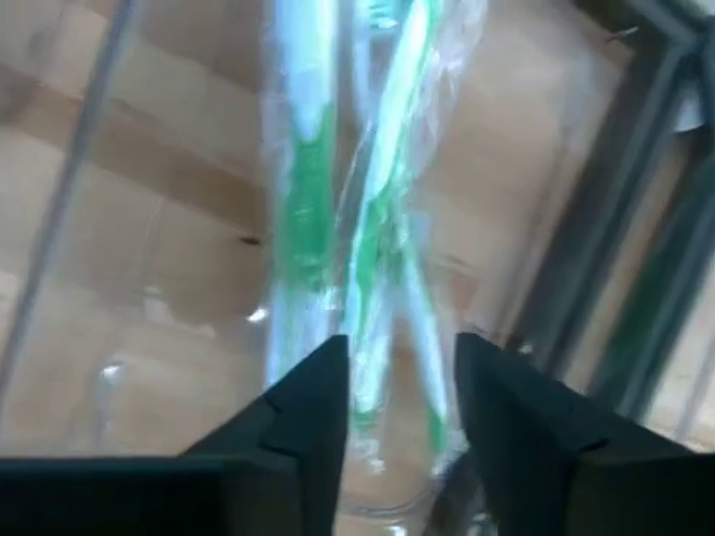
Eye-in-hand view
Give the 3D distance separating the spot at <176, 331> and the spot at <188, 471>.
1) 75 mm
2) 140 mm
2
Find the depth of the spot at <487, 121>.
1) 785 mm
2) 92 mm
3) 384 mm
4) 188 mm
4
Is the spot at <166, 137> at less than 280 mm from the camera?
1) Yes
2) No
1
